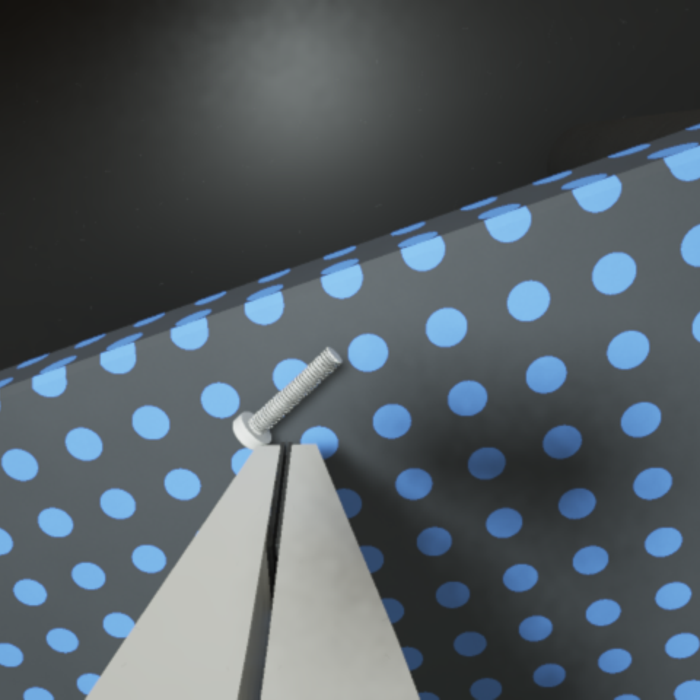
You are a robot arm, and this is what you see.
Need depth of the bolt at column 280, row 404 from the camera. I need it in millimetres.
124 millimetres.

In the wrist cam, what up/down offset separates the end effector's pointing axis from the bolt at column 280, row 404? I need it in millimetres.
12 millimetres up.

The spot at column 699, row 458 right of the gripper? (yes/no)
Yes.

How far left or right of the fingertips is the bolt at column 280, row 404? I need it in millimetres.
2 millimetres left.

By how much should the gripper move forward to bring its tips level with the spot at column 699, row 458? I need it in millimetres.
11 millimetres.

